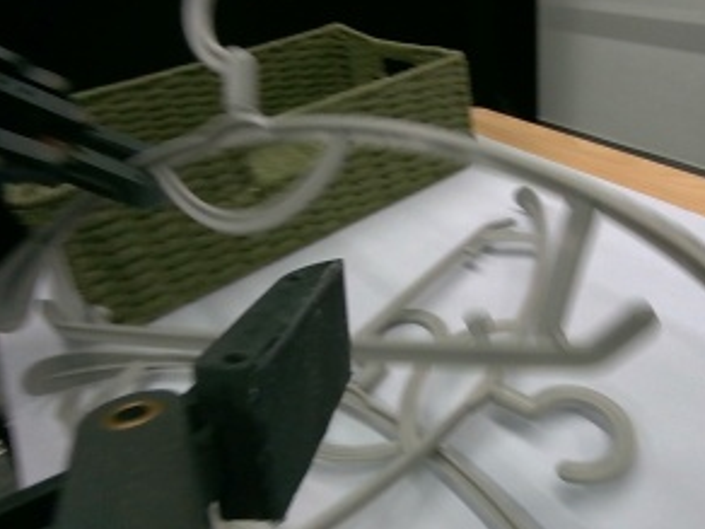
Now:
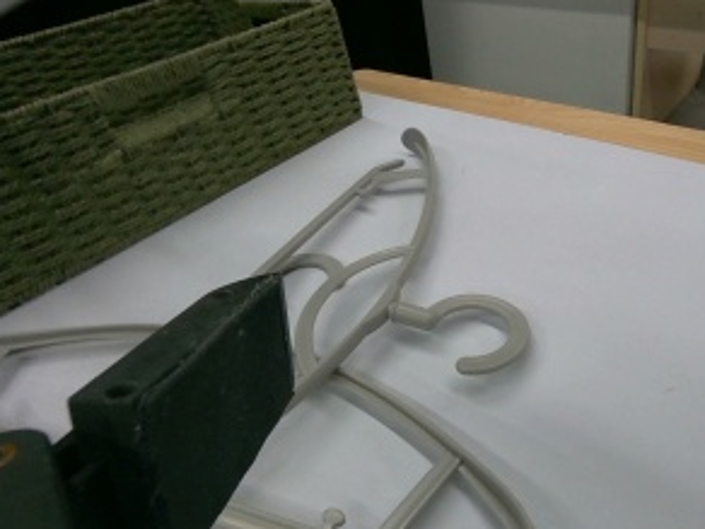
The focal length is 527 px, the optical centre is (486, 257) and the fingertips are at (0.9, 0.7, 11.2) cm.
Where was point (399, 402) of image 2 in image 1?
[493, 493]
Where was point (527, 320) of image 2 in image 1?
[633, 428]
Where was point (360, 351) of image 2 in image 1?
[461, 432]
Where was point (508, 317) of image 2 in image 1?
[613, 420]
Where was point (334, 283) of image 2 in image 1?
[439, 348]
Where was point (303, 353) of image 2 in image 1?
[406, 423]
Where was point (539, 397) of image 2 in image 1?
[640, 520]
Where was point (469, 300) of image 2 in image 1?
[574, 393]
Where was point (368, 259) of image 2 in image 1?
[473, 327]
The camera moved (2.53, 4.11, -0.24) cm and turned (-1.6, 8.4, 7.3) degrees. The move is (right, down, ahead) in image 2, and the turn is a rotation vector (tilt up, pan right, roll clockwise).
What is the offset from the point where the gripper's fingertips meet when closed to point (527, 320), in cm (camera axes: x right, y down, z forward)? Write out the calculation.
In image 1: (633, 428)
Lens distortion: small
Without the rotation = (633, 428) rotated by (1.6, -8.4, -7.3) degrees = (570, 392)
Parallax in y = 392 - 320 = 72 px
Pixels from centre = 392 - 257 = 135 px
Depth = (focal length × move down - pixels from centre × move ahead) / parallax = (527 × 4.11 - 135 × (-0.24)) / 72 = (2165.97 - (-32.4)) / 72 = 2198.37 / 72 = 30.5 cm
Right of the camera = (x - centre x) × depth / focal length = (527 - 486) × 30.5 / 527 = 2.4 cm
Down from the camera = (y - centre y) × depth / focal length = (320 - 257) × 30.5 / 527 = 3.6 cm
From the fingertips = (right, down, depth) - fingertips = (2.4, 3.6, 30.5) - (0.9, 0.7, 11.2) = (1.5, 2.9, 19.3) cm
Between the fingers? no
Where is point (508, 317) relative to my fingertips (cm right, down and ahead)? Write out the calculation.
In image 1: (613, 420)
Lens distortion: small
Without the rotation = (613, 420) rotated by (1.6, -8.4, -7.3) degrees = (551, 388)
Parallax in y = 388 - 317 = 71 px
Pixels from centre = 388 - 257 = 131 px
Depth = (focal length × move down - pixels from centre × move ahead) / parallax = (527 × 4.11 - 131 × (-0.24)) / 71 = (2165.97 - (-31.44)) / 71 = 2197.41 / 71 = 30.9 cm
Right of the camera = (x - centre x) × depth / focal length = (508 - 486) × 30.9 / 527 = 1.3 cm
Down from the camera = (y - centre y) × depth / focal length = (317 - 257) × 30.9 / 527 = 3.5 cm
From the fingertips = (right, down, depth) - fingertips = (1.3, 3.5, 30.9) - (0.9, 0.7, 11.2) = (0.4, 2.8, 19.7) cm
Between the fingers? no
